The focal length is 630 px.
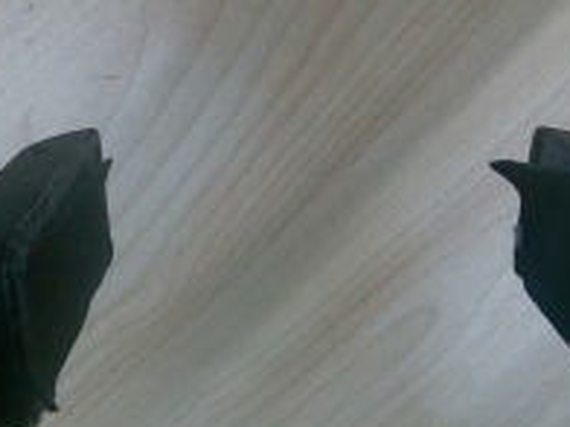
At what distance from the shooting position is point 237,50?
20.0 centimetres

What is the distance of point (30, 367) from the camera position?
3.04 inches

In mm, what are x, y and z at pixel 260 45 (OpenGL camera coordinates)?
(-8, 54, -199)

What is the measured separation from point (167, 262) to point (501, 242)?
0.10 meters

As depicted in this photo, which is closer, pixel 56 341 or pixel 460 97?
pixel 56 341

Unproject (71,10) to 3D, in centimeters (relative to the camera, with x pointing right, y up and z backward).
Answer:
(-7.1, 6.7, -20.4)

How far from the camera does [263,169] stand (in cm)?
19.7

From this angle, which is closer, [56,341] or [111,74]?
[56,341]

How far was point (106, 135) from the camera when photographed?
20.0 cm

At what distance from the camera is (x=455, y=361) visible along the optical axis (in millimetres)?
190

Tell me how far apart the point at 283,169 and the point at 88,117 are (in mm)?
65

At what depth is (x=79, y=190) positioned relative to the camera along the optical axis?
9.4 centimetres

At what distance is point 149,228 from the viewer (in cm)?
19.8

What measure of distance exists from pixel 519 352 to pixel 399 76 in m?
0.09

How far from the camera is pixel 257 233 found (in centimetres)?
19.6

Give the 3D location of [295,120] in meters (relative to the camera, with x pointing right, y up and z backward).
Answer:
(0.003, 0.029, -0.197)

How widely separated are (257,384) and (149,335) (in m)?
0.04

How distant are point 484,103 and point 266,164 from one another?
0.07 metres

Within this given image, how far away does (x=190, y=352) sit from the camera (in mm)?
195
